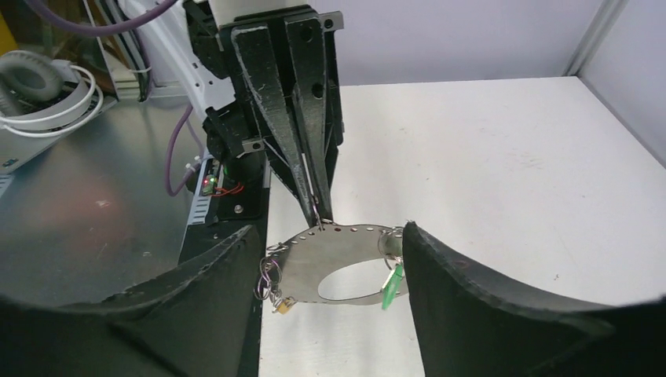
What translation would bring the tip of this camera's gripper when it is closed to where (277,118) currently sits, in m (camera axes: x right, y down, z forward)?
(-0.033, -0.062, 0.057)

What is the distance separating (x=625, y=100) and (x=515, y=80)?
211 millimetres

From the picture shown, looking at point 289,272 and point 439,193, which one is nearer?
point 289,272

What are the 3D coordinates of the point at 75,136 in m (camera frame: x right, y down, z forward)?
(-0.517, -0.110, 0.673)

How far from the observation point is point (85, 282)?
0.473 meters

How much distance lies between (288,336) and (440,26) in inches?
27.22

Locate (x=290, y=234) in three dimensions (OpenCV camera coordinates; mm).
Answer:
(-65, 66, 520)

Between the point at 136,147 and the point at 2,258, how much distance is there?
0.862 ft

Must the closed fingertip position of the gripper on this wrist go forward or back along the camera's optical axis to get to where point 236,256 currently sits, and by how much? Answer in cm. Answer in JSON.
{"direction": "back", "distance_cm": 3.7}

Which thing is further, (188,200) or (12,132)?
(12,132)

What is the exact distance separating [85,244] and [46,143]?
10.26 inches

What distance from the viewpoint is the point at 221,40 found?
201 mm

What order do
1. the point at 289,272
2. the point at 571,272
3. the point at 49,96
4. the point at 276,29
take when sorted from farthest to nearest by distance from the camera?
the point at 49,96, the point at 571,272, the point at 289,272, the point at 276,29

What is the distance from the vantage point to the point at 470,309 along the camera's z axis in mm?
76

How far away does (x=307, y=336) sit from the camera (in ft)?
1.391

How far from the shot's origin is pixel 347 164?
0.615 m

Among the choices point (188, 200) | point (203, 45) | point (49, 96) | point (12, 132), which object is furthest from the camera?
point (49, 96)

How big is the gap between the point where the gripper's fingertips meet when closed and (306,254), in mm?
73

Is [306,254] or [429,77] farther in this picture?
[429,77]

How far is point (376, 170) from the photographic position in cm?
60.4

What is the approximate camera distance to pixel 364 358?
15.97 inches

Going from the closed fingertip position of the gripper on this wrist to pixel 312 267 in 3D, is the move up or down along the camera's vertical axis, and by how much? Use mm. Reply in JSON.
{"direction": "down", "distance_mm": 32}

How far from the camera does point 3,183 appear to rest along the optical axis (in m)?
0.594

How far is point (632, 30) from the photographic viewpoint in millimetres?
672

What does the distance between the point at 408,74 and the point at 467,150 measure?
0.287 metres

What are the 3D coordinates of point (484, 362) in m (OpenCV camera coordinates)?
(0.031, 0.035, 0.069)

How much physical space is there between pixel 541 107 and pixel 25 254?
0.968m
